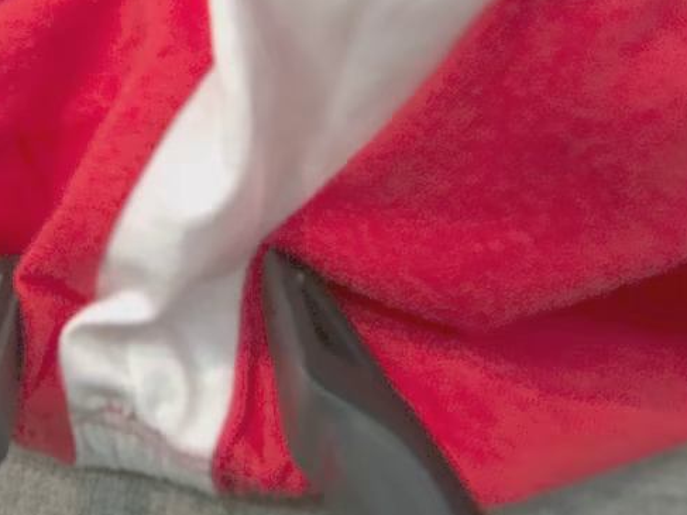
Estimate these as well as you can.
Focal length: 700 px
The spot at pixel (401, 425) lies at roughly 0.079 metres from the camera.
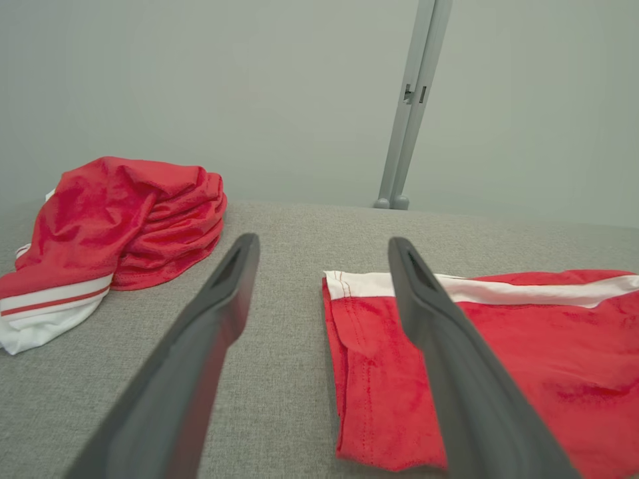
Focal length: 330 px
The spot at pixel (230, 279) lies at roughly 0.083 metres from the camera.
